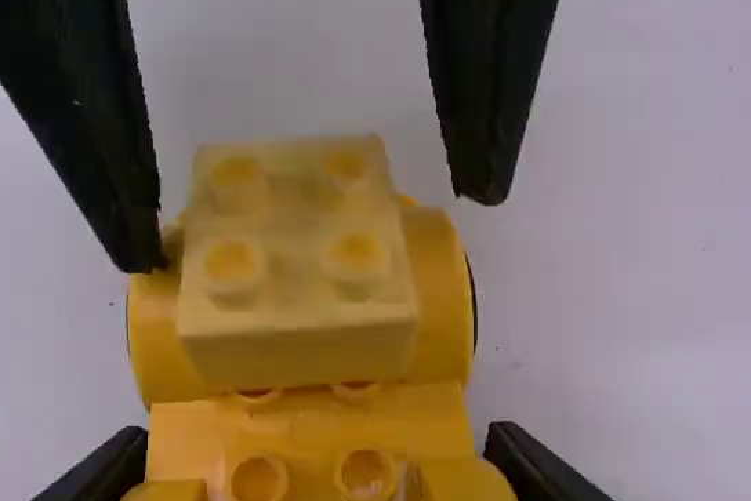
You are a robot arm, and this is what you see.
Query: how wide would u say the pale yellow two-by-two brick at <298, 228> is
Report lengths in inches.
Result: Maybe 1.3 in.
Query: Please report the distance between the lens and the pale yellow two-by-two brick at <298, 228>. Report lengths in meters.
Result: It's 0.081 m away.
